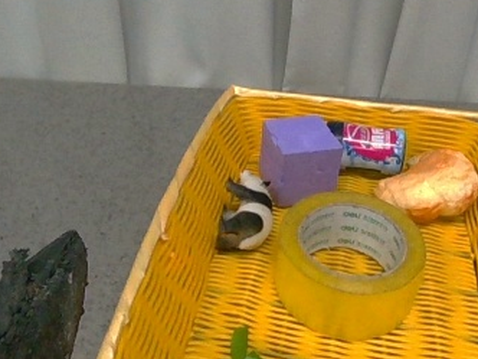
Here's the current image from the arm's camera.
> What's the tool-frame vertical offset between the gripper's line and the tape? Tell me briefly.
A correction of 8.9 inches down.
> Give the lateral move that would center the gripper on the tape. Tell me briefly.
1.7 inches to the right, roughly.
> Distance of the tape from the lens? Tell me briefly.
Maybe 15.6 inches.
